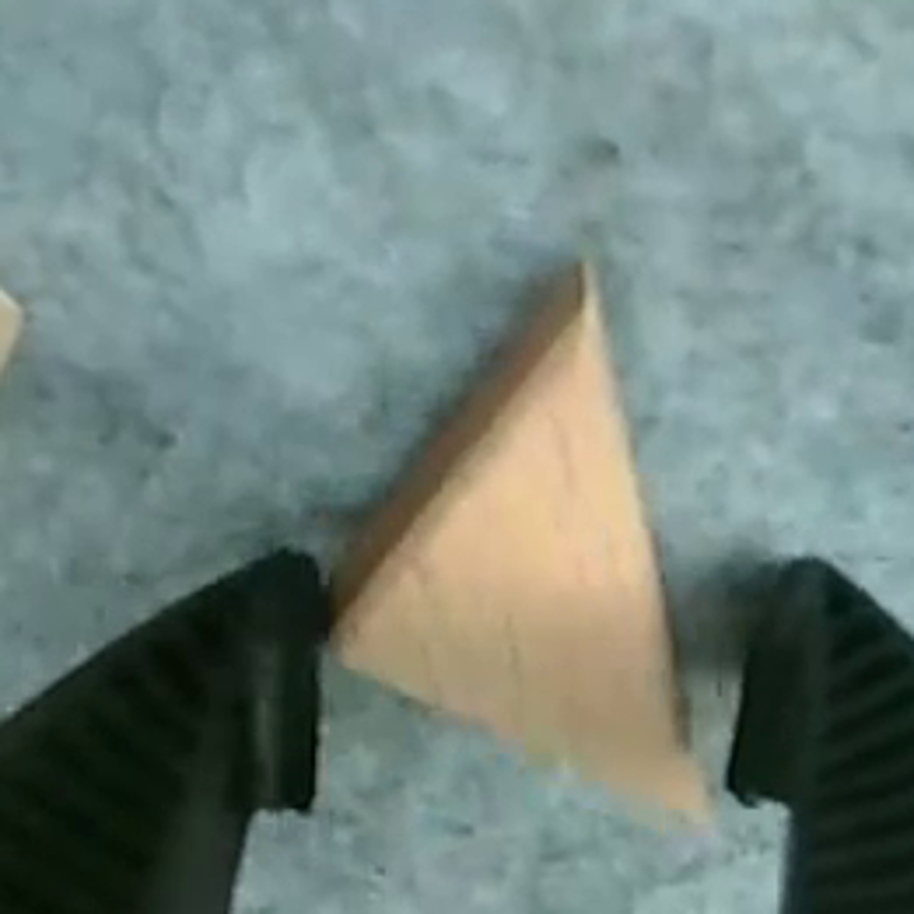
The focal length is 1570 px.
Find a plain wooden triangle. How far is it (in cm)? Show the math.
Position in the image: (534, 558)
Edges: (333, 612), (653, 538)
Apparent span = √((653 − 333)² + (612 − 538)²) = 328 px
Real span ≈ 2.4 cm
Distance = focal length × real span ÷ apparent span = 1570 × 2.4 ÷ 328 = 11.5 cm
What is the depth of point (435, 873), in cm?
13.8
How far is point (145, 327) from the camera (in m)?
0.111
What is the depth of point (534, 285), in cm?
10.6
